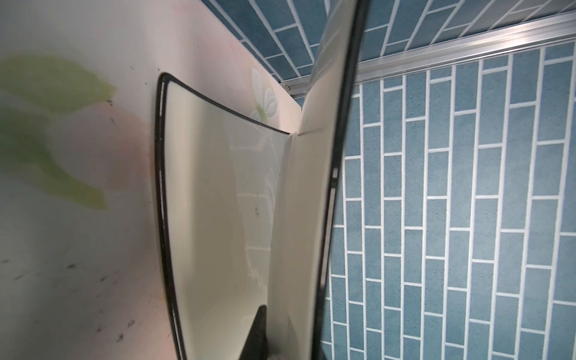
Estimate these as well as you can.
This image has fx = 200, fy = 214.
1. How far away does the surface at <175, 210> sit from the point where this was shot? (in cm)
Around 13 cm.
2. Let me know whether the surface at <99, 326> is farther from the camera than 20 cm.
No.
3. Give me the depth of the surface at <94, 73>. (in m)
Around 0.09 m.
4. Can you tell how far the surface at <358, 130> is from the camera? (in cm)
Around 46 cm.
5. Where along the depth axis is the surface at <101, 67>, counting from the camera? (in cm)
Around 10 cm.
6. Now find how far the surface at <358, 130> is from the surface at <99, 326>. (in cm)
Around 49 cm.
